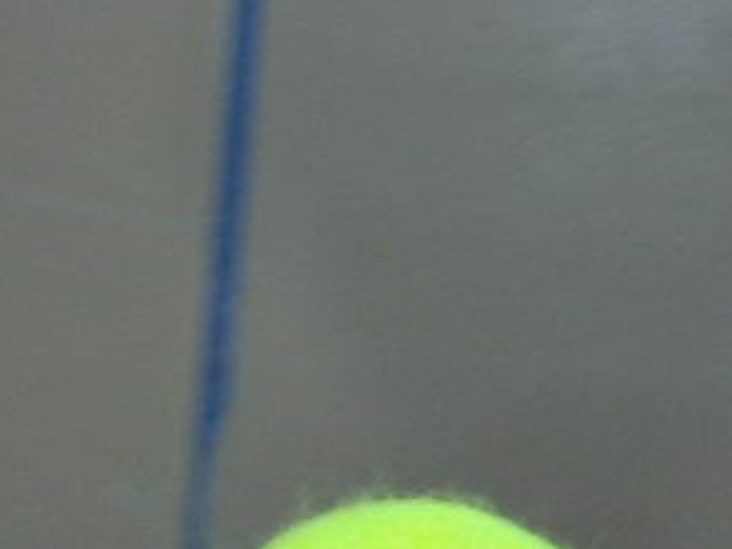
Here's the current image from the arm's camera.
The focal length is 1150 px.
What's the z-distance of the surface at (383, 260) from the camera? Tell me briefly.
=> Measured from the camera, the surface at (383, 260) is 33 centimetres away.
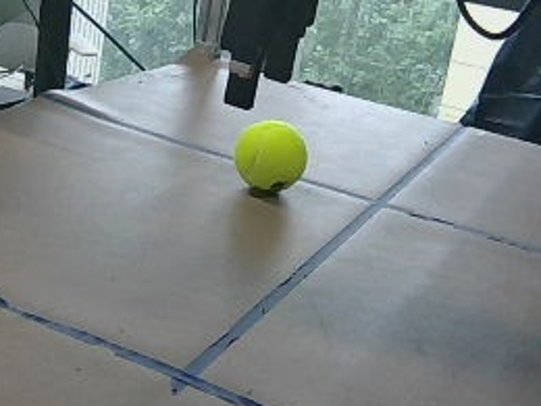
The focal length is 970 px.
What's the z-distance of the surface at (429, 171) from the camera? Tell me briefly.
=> Measured from the camera, the surface at (429, 171) is 107 centimetres away.
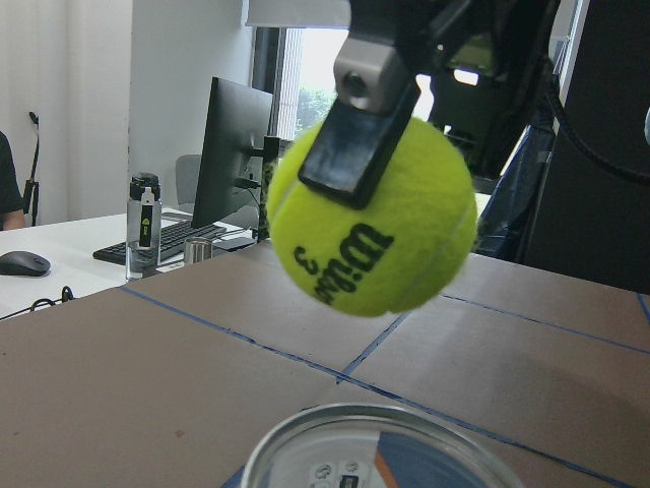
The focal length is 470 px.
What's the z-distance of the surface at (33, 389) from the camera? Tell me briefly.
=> Measured from the camera, the surface at (33, 389) is 47 centimetres away.
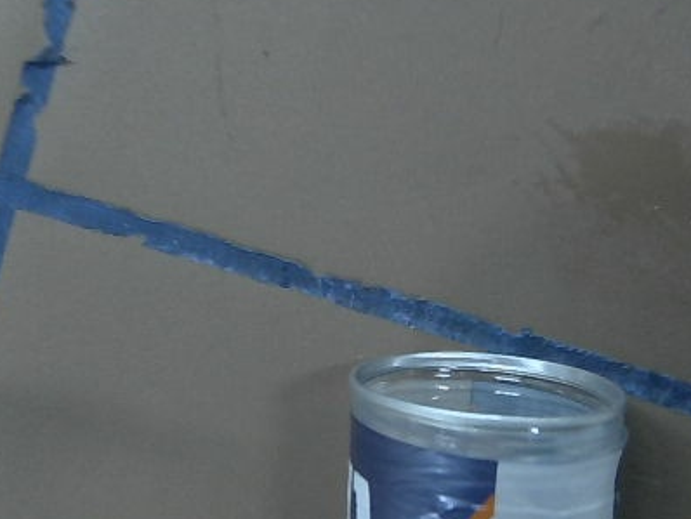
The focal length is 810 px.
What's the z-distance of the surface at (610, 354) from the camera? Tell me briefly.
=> Measured from the camera, the surface at (610, 354) is 26 centimetres away.
